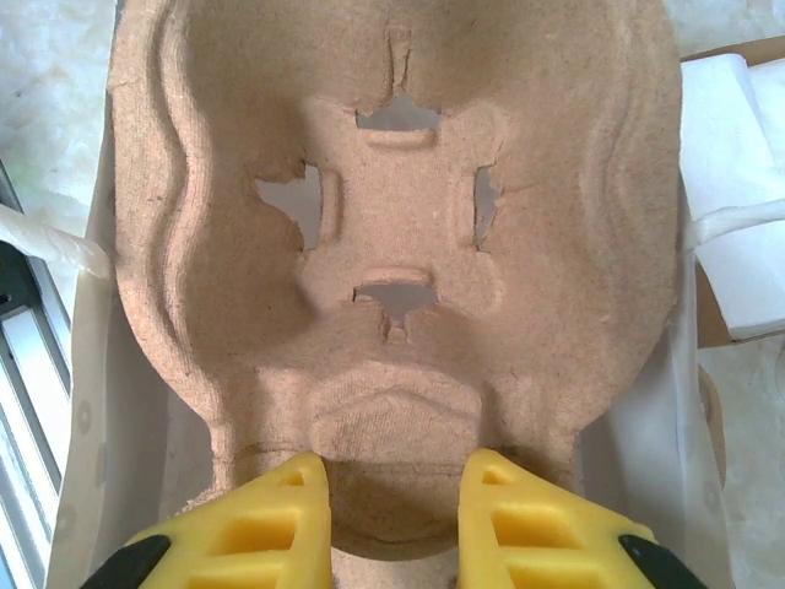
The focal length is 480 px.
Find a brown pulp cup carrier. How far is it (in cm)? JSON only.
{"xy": [555, 97], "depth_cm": 10.0}
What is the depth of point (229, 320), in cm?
9.8
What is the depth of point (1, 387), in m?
0.327
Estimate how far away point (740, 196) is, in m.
0.348
